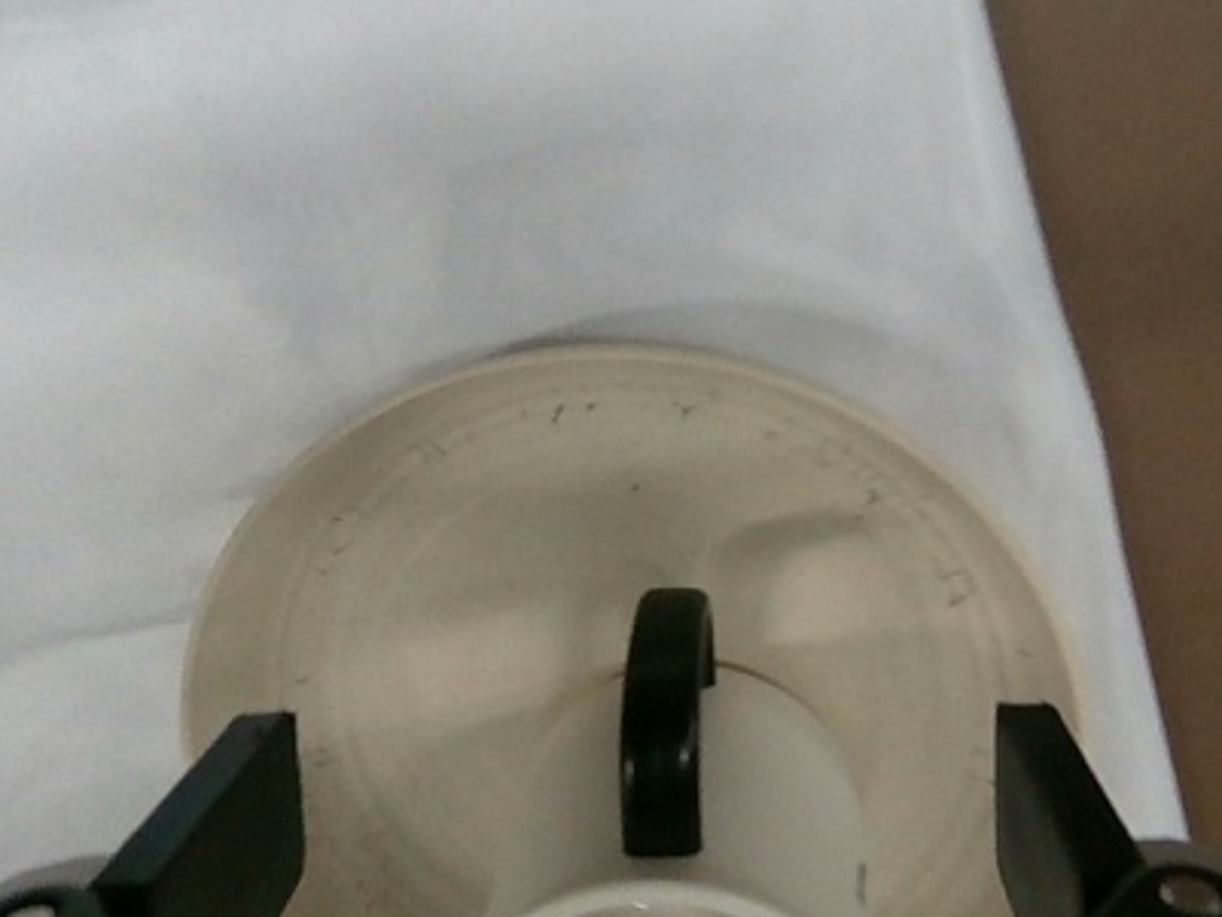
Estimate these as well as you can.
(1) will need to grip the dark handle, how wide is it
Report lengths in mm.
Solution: 15 mm
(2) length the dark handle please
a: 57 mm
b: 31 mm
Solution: a
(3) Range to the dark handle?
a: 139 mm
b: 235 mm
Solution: b
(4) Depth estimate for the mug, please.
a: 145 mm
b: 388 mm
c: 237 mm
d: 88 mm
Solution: c
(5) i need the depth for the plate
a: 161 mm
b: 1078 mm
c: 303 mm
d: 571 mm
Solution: c
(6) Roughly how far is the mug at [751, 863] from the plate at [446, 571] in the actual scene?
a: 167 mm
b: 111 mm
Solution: b
